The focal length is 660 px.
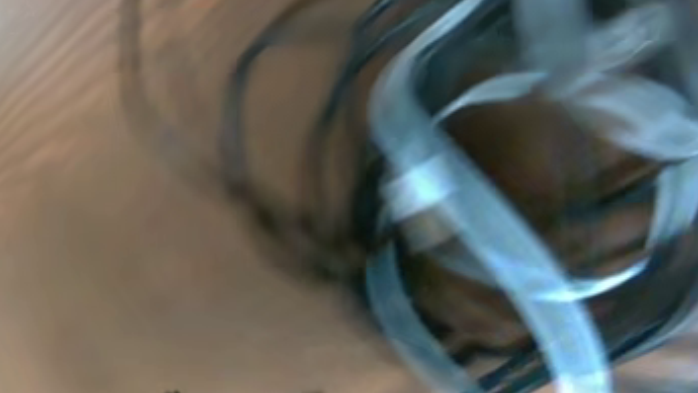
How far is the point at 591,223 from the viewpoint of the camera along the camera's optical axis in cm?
21.3

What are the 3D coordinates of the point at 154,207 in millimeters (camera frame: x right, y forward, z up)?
(-110, 361, -6)

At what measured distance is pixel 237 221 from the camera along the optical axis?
0.32 meters

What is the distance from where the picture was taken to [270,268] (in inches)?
12.15

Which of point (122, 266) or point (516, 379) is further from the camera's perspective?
point (122, 266)

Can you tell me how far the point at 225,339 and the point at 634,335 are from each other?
0.20 metres

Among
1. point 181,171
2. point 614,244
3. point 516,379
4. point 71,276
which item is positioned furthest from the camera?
point 71,276

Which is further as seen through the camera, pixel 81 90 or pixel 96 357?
pixel 96 357

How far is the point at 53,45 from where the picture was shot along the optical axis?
396mm

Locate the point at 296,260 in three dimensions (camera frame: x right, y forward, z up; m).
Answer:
(-0.024, 0.297, -0.029)

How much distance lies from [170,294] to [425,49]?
0.21 metres

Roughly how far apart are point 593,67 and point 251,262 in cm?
17.5

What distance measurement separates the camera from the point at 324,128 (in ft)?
0.89

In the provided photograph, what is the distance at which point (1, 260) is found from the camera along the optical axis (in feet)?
1.73

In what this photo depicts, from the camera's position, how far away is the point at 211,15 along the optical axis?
300 millimetres

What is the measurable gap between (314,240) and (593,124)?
4.83 inches

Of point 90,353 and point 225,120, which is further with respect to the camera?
point 90,353

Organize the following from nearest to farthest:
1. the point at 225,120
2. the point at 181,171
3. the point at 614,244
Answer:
the point at 614,244 < the point at 225,120 < the point at 181,171

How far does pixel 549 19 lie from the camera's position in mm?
209

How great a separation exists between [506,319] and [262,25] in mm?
153

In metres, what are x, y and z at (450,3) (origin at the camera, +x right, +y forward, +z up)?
(0.032, 0.228, 0.063)

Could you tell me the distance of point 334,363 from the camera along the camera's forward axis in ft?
0.96
